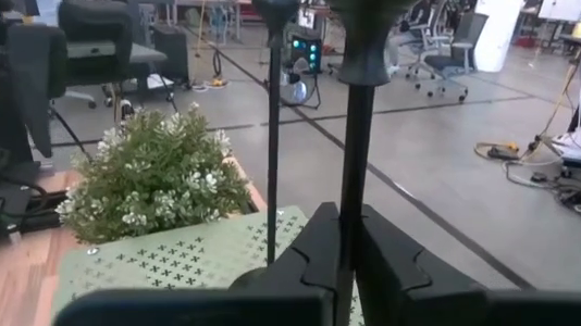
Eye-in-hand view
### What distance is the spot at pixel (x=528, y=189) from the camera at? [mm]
2388 mm, roughly.

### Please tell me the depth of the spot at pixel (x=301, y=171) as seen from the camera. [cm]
The depth is 247 cm.

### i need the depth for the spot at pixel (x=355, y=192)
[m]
Close to 0.09 m.

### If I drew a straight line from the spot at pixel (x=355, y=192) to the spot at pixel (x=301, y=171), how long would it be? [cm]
Estimated: 238 cm.

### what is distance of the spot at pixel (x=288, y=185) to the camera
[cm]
Its depth is about 230 cm.

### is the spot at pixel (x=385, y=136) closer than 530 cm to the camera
Yes.

